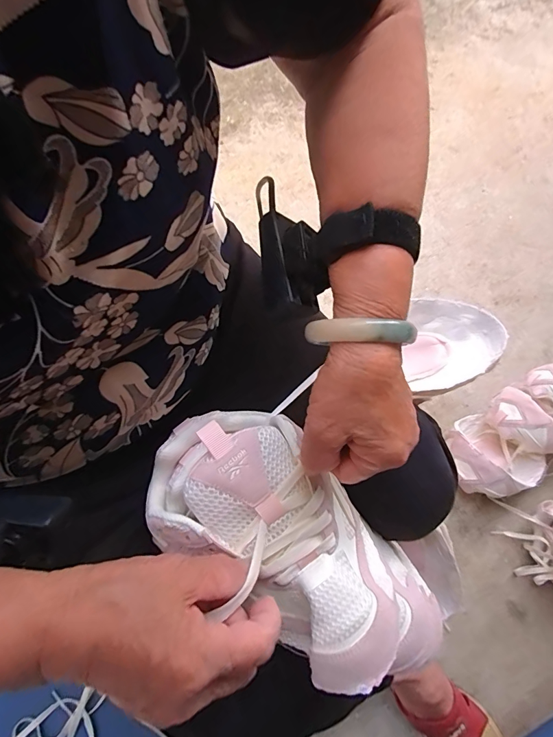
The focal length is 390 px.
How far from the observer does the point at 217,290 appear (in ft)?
1.034

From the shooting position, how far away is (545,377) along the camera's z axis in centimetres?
70.2

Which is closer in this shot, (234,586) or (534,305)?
(234,586)

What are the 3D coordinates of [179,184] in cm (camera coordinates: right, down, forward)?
(-5.2, -9.9, 21.0)

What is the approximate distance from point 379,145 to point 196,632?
26.8 centimetres

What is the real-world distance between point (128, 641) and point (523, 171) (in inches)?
55.86

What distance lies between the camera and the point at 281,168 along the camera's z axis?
1.082 metres

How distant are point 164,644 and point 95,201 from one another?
0.671 ft

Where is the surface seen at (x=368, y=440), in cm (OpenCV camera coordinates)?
(5.2, 4.0, 22.0)

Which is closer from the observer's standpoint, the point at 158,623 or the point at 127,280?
the point at 158,623

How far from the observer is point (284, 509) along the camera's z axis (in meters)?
0.264

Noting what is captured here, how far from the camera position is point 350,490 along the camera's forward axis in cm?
31.1

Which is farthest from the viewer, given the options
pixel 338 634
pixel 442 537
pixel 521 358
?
pixel 521 358

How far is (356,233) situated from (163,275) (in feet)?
0.377

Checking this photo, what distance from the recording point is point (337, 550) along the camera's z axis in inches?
10.71

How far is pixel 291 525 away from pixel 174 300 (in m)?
0.172

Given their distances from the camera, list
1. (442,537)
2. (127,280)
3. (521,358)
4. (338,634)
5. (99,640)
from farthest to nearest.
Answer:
(521,358) > (442,537) > (338,634) > (127,280) > (99,640)

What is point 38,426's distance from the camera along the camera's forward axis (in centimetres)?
25.0

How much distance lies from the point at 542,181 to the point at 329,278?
1211 millimetres

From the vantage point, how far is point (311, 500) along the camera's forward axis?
0.880 feet

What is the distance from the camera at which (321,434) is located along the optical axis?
0.730 feet

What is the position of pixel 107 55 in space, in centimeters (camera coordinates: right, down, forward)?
(-6.6, -12.2, 15.2)
